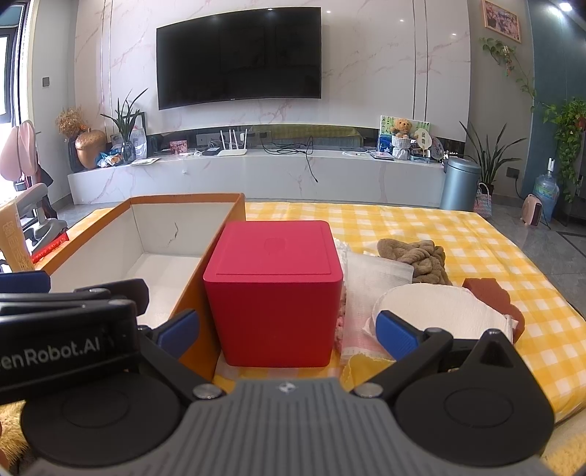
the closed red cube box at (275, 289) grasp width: 10.8 cm.
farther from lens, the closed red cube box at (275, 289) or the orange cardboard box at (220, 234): The orange cardboard box.
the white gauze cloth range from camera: 31.0 cm.
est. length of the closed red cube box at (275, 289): 15.6 cm.
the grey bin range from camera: 141.9 cm.
